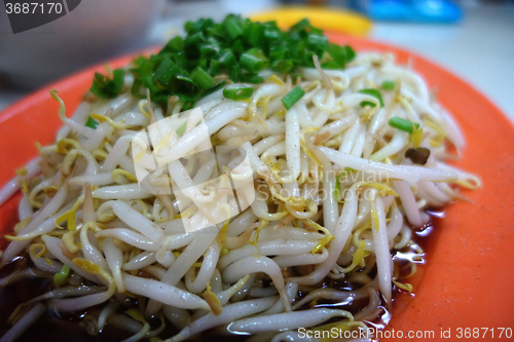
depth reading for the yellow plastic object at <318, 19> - 11.1 inches
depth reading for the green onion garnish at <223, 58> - 5.6 inches
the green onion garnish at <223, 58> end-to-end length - 3.9 inches
